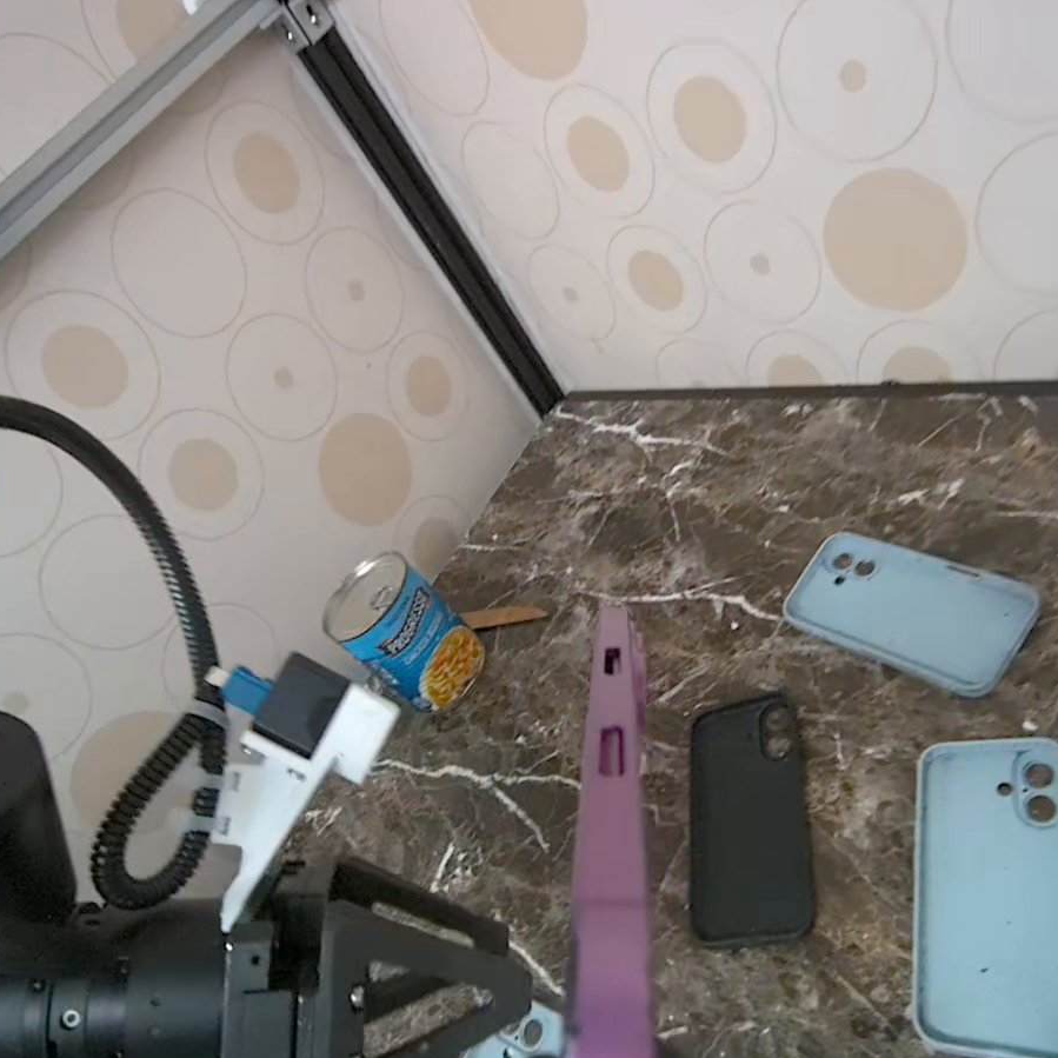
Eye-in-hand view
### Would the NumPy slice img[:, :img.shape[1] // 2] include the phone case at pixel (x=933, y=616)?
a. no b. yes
a

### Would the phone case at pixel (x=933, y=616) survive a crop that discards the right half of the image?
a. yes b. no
b

